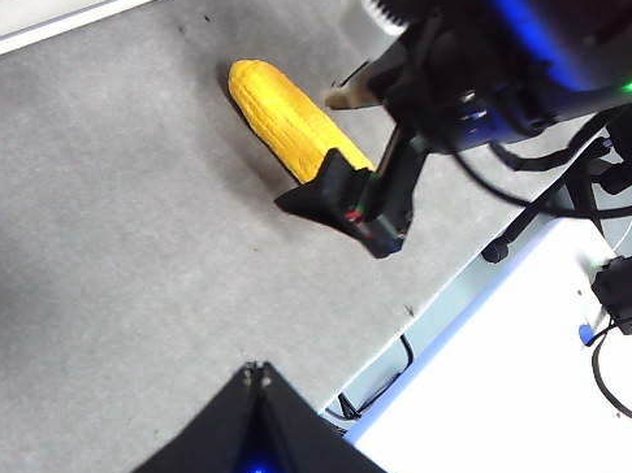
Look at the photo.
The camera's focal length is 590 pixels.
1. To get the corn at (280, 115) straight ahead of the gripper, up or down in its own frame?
up
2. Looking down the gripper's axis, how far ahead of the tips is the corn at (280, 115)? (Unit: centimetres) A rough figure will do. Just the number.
29
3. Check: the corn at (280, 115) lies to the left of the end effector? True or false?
false
